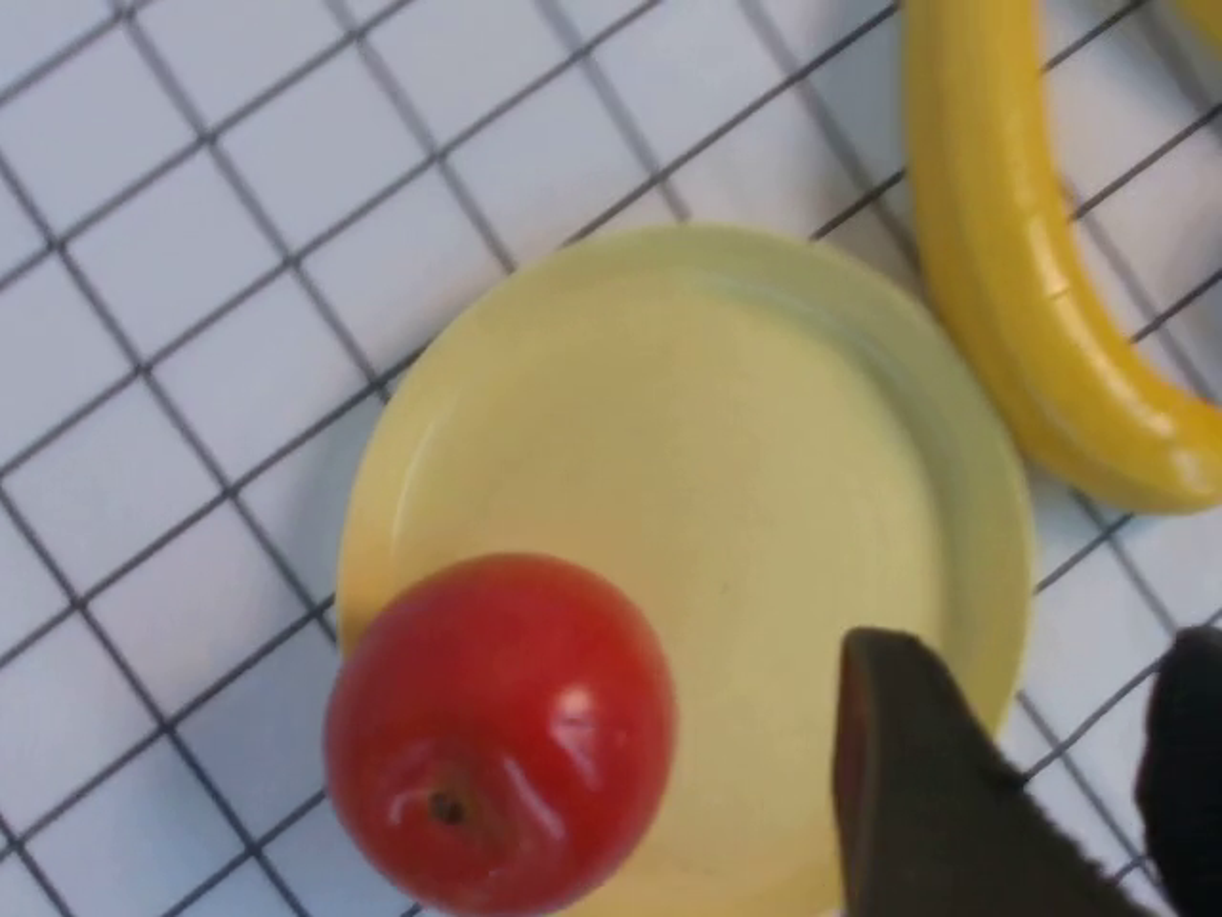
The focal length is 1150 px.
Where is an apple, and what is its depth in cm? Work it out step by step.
Position in the image: (499, 740)
Edges: (325, 735), (673, 735)
Apparent size = 673 - 325 = 348 px
True size ≈ 8.1 cm
Distance from the camera = focal length * true size / apparent size = 1150 * 8.1 / 348 = 26.8 cm
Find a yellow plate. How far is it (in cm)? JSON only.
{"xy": [711, 415], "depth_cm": 34.1}
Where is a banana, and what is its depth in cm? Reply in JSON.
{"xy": [1089, 409], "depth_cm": 30.4}
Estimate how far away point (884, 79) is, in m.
0.35
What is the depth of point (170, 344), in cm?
34.4
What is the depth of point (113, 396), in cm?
34.3
